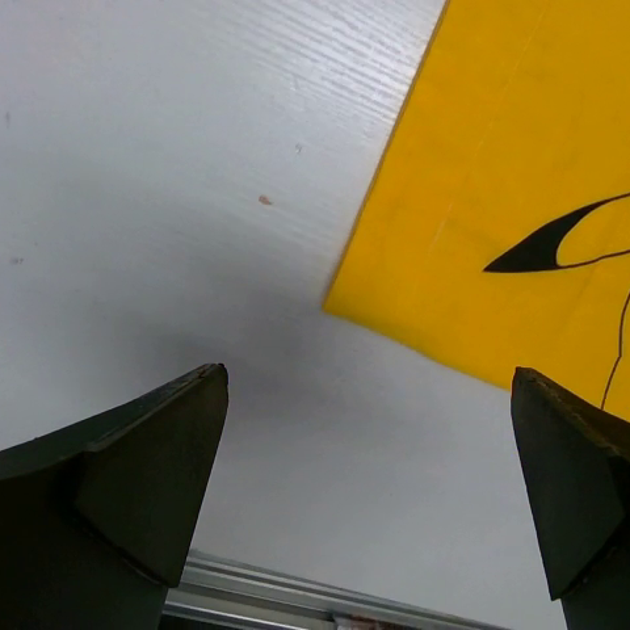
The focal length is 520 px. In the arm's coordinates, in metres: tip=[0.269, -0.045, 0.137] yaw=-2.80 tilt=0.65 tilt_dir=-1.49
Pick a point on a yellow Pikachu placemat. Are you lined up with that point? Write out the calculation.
Yellow Pikachu placemat: at (566, 134)
Spot straight below the gripper: (330, 290)
Gap right in the image ≈ 0.120 m
Gap up in the image ≈ 0.079 m
Image right, in the arm's axes = (cos(yaw), sin(yaw)) = (cos(-2.80), sin(-2.80)) = (-0.942, -0.335)
Image up, in the arm's axes = (-sin(yaw), cos(yaw)) = (0.335, -0.942)
Move = gap right × image right + gap up × image up = 0.120 × (-0.942, -0.335) + 0.079 × (0.335, -0.942) = (-0.087, -0.115) m
Goal = tip + move = (0.269, -0.045) + (-0.087, -0.115) = (0.182, -0.160) m
Length of the move = √((-0.087)² + (-0.115)²) = 0.144 m
Lined up (within 0.02 m)? 0.144 ≥ 0.02, so no
